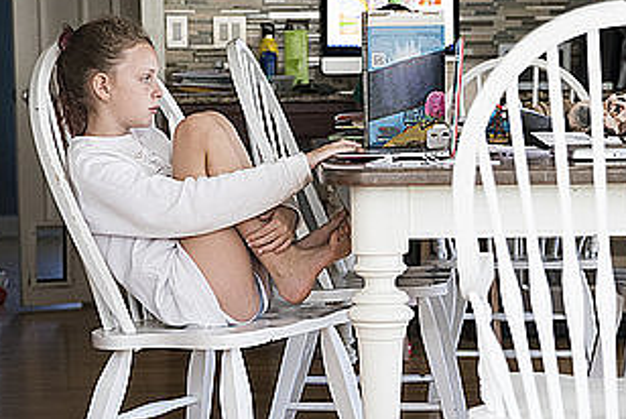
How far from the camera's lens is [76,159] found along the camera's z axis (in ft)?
9.24

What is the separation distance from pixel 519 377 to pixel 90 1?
4285 mm

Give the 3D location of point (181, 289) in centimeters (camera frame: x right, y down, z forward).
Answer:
(-23, 14, 278)

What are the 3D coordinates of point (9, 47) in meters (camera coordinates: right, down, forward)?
(-1.77, -0.94, 9.10)

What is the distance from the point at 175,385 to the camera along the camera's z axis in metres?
4.40

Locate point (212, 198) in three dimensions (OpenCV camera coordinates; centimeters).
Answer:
(-17, -2, 268)

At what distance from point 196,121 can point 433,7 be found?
311cm

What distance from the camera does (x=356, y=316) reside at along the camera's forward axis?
2.40 m

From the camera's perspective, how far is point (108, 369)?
2.81 meters

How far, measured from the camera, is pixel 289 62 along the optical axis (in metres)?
5.70

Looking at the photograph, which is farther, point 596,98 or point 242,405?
point 242,405

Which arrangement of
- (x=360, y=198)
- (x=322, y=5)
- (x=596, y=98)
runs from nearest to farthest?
(x=596, y=98), (x=360, y=198), (x=322, y=5)

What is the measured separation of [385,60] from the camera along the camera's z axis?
2.77 metres

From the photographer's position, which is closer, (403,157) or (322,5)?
(403,157)

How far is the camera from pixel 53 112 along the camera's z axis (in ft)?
9.32

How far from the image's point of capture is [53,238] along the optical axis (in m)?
6.05

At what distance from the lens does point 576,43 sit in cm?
583

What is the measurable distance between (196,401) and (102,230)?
454mm

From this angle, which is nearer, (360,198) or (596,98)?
(596,98)

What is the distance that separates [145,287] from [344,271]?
95 centimetres

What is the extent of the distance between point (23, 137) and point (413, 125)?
345 cm

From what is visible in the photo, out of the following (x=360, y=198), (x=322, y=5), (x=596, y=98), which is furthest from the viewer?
(x=322, y=5)

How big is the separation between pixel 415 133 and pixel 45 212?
350 cm
